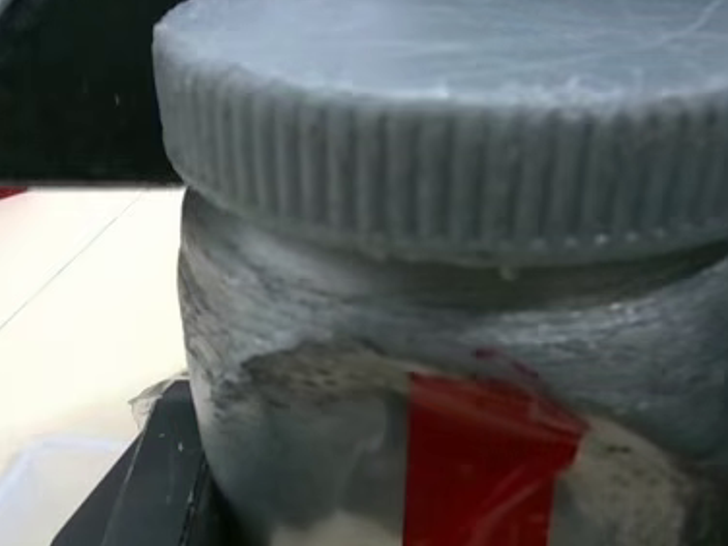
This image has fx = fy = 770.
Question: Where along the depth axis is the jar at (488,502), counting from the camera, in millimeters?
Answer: ~56 millimeters

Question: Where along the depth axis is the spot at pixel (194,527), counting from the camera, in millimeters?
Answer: ~62 millimeters

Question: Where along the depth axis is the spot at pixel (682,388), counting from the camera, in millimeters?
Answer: ~56 millimeters

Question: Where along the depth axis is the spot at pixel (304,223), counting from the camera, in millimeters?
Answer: ~52 millimeters

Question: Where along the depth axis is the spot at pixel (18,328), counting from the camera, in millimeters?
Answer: ~452 millimeters

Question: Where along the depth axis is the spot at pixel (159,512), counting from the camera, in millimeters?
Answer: ~63 millimeters

